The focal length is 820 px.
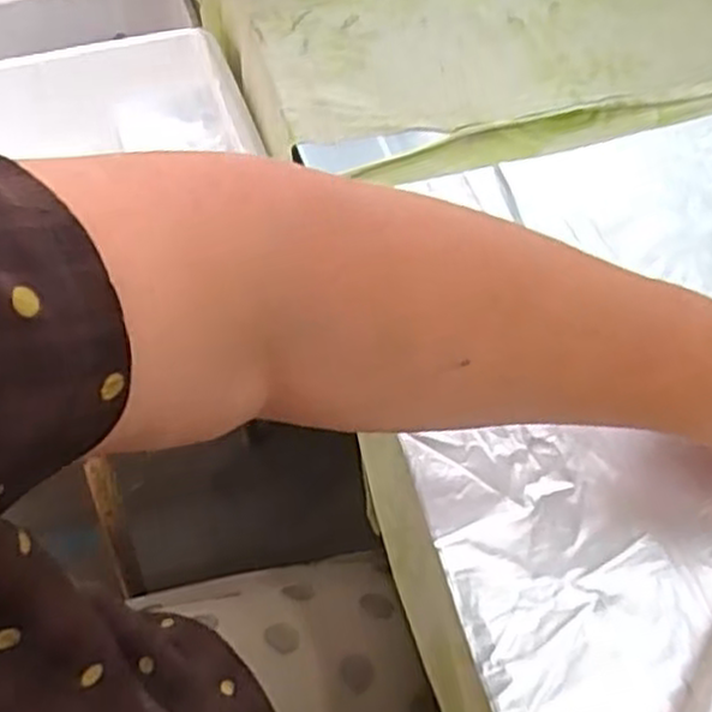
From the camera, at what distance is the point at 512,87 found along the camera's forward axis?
1.885 feet

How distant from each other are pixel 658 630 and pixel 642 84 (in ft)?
1.200

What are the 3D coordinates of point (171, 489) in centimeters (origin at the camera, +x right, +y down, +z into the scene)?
(-25.3, 17.1, 111.9)

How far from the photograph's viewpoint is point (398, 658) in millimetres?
493

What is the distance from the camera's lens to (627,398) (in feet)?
1.099

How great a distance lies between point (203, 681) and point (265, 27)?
45.5 cm

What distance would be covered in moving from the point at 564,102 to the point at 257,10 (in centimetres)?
25.6

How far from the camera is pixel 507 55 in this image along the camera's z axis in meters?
0.597

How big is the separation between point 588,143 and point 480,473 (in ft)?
0.824

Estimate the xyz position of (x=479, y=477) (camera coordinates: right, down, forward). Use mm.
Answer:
(58, 56, 433)

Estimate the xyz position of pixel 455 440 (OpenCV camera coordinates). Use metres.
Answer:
(0.048, 0.039, 0.440)

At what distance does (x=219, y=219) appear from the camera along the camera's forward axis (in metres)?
0.243

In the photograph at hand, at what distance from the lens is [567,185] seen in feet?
1.739

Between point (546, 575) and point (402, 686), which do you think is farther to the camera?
point (402, 686)

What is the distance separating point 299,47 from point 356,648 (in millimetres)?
413

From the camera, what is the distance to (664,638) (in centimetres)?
40.2

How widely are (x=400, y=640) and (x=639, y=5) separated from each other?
49.4 centimetres

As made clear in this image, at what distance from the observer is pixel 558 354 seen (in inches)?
12.26

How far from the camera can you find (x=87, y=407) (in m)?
0.216
